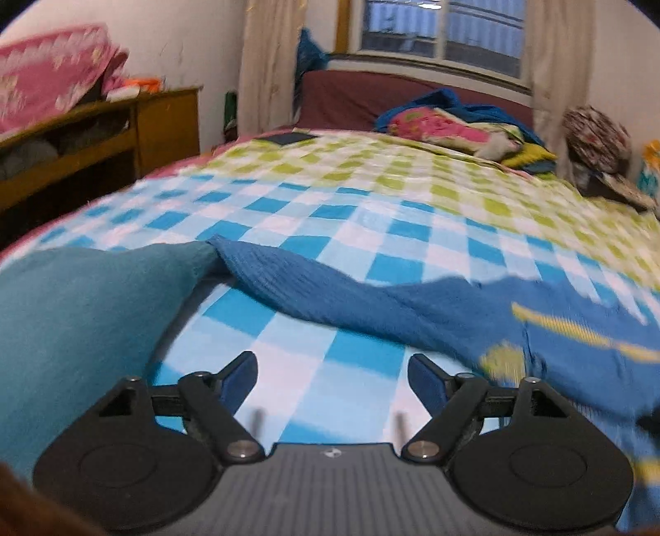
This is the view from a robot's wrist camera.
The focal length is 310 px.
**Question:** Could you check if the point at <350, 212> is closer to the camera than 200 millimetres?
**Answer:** No.

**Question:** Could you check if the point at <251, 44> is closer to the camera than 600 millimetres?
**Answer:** No.

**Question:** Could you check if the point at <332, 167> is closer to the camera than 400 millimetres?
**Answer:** No.

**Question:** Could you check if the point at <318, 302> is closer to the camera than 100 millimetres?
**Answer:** No.

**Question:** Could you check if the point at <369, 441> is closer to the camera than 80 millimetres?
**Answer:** No.

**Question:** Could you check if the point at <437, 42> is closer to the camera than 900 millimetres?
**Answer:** No.

